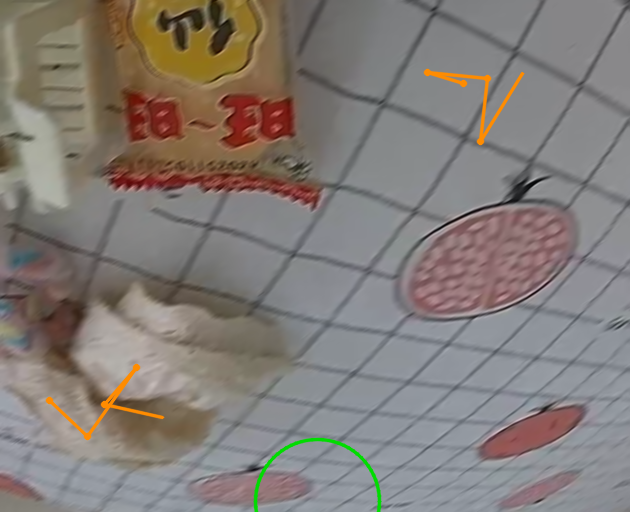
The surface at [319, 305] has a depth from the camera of 0.206 m.
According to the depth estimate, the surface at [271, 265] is 0.188 m from the camera.
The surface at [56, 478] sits 0.319 m from the camera.
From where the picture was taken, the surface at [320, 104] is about 0.147 m away.
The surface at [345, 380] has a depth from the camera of 0.244 m.
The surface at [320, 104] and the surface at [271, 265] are 0.062 m apart.
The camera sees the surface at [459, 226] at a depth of 0.187 m.
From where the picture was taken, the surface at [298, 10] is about 0.127 m away.
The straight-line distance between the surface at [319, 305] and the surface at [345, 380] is 0.055 m.
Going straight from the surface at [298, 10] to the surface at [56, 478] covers 0.324 m.
